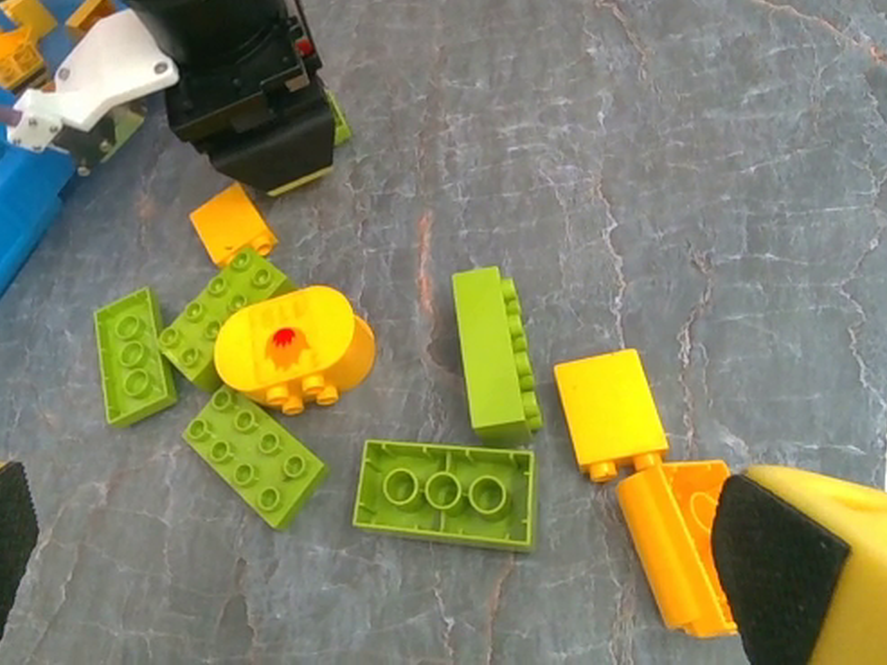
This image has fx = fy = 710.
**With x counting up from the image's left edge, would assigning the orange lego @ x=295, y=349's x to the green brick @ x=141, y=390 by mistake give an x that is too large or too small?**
too large

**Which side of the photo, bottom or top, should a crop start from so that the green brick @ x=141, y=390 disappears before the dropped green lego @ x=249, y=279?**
bottom

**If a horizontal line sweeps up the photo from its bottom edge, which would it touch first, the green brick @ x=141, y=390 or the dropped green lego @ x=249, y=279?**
the green brick

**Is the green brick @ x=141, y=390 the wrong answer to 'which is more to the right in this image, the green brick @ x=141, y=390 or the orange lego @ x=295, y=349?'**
yes

